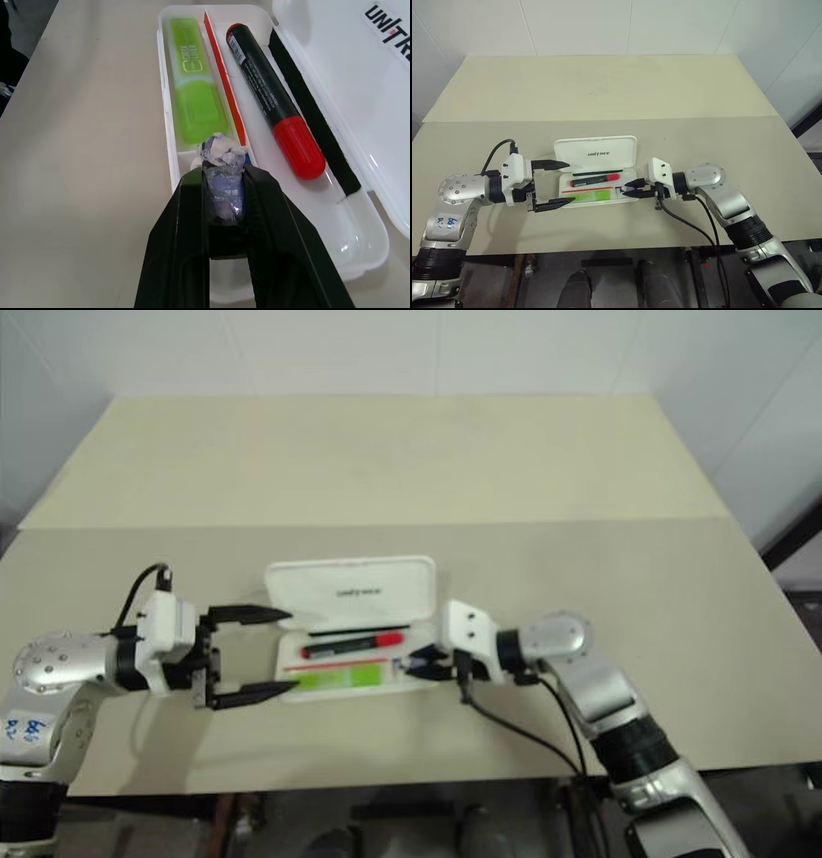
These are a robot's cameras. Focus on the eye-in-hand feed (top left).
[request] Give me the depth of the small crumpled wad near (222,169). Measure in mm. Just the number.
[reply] 91
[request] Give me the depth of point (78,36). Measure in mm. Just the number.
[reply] 223
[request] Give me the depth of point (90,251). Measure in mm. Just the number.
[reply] 122
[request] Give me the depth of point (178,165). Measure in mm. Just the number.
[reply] 146
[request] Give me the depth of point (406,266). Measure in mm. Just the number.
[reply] 121
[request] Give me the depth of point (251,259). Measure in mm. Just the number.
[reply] 74
